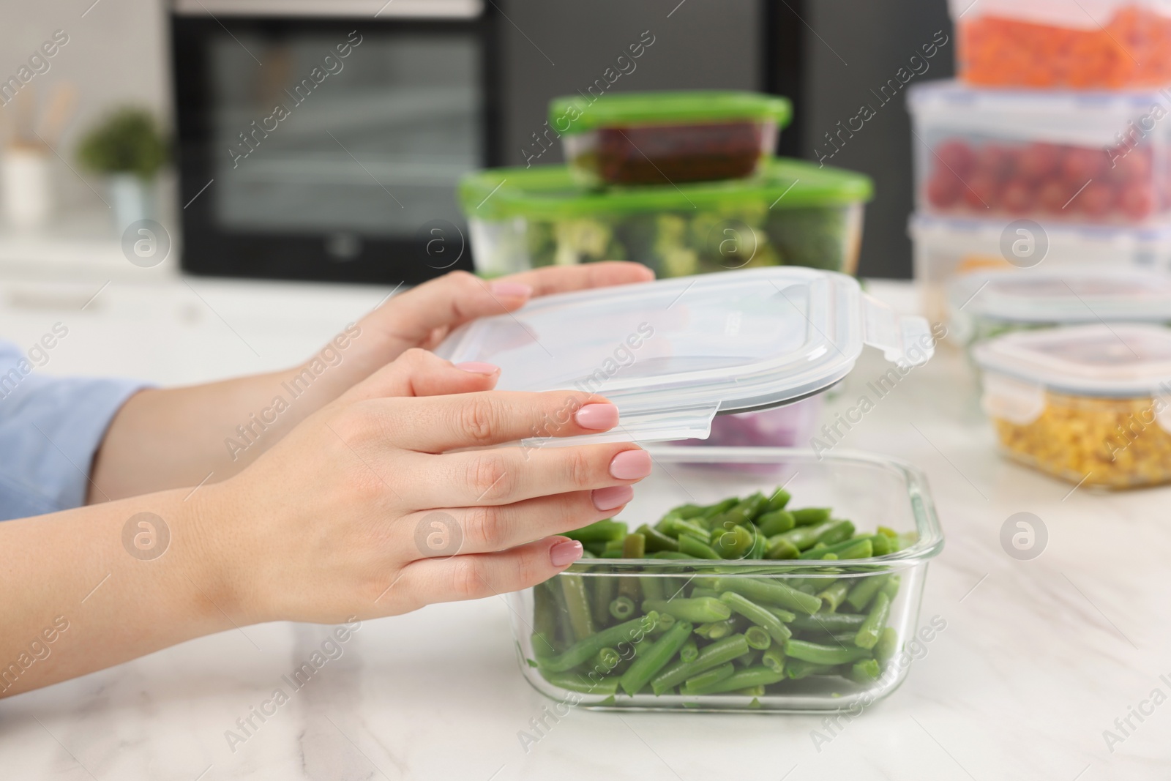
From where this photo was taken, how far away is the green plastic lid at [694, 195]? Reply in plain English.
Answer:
About 90.1 cm from the camera.
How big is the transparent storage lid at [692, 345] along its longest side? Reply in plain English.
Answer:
19.2 cm.
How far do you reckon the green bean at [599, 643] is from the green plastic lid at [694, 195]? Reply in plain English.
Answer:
approx 37.2 cm
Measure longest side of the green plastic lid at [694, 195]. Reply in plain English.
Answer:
My estimate is 23.8 cm.
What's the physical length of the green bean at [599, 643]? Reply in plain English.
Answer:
Around 4.7 cm, longest side.
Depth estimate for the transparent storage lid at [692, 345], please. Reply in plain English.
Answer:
It's 61.9 cm away.
